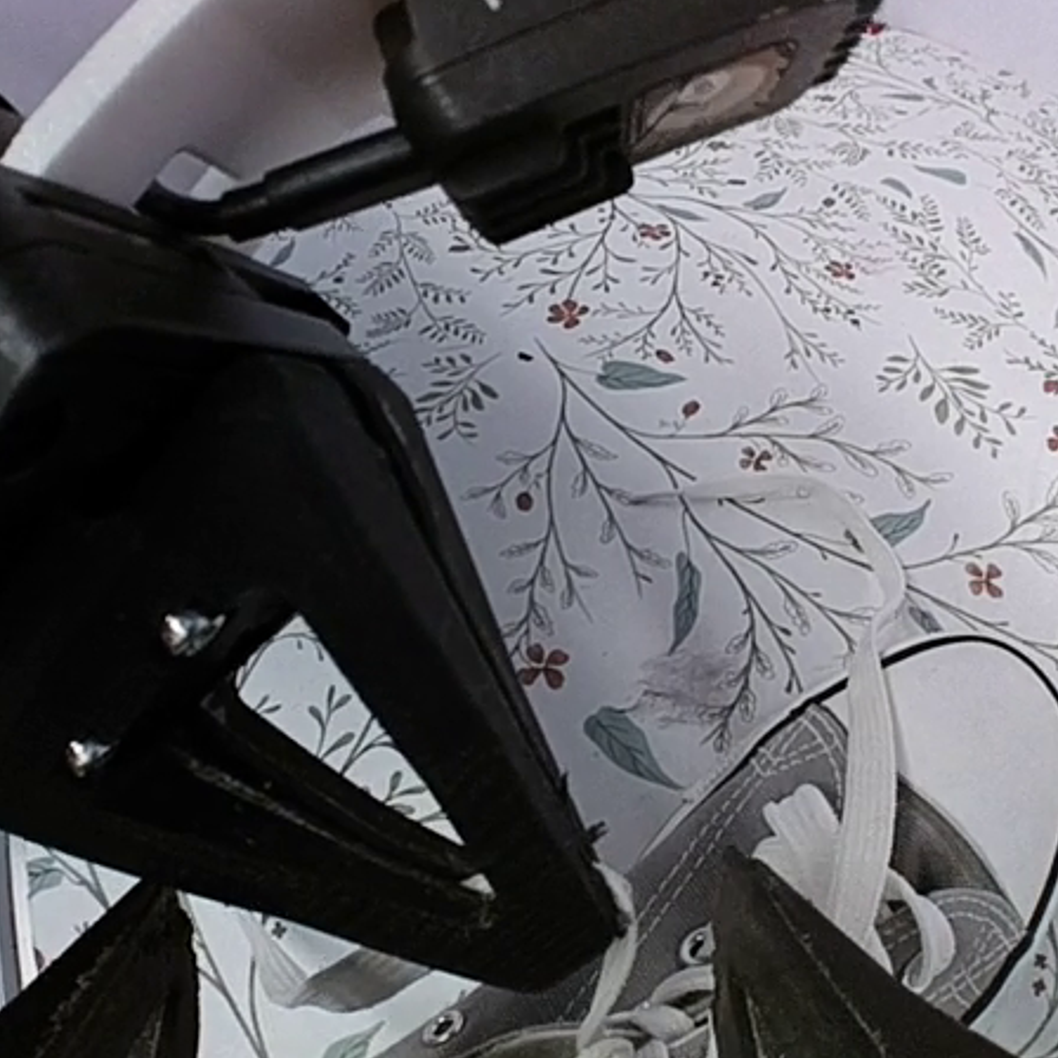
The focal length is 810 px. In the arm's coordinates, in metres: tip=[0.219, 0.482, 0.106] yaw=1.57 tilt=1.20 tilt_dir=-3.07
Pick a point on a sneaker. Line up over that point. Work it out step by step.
Sneaker: at (941, 870)
Spot straight below the gripper: (453, 912)
Gap right in the picture: about 0.086 m
Gap up in the picture: about 0.005 m
Picture right, in the arm's axes = (cos(yaw), sin(yaw)) = (cos(1.57), sin(1.57)) = (0.001, 1.000)
Picture up, in the arm's axes = (-sin(yaw), cos(yaw)) = (-1.000, 0.001)
Move = gap right * picture right + gap up * picture up = 0.086 * (0.001, 1.000) + 0.005 * (-1.000, 0.001) = (-0.005, 0.086) m
Goal = tip + move = (0.219, 0.482) + (-0.005, 0.086) = (0.214, 0.568) m
Length of the move = sqrt((-0.005)^2 + 0.086^2) = 0.086 m
Already lined up (within 0.02 m)? 0.086 >= 0.02, so no
